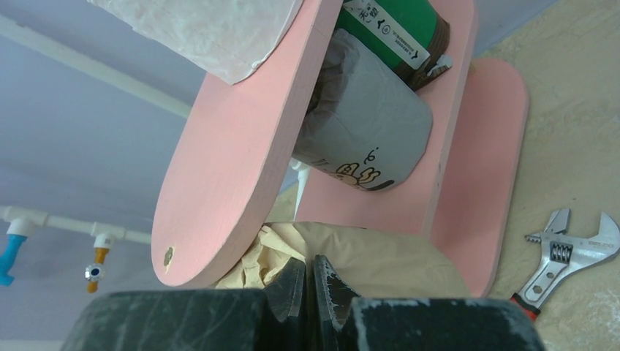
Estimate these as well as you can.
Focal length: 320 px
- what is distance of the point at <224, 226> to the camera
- 17.9 centimetres from the camera.
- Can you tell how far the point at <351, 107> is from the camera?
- Roughly 23.3 centimetres.
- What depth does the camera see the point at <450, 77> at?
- The depth is 30.7 centimetres.
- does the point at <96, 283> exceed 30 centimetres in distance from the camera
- yes
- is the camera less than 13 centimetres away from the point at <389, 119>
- no
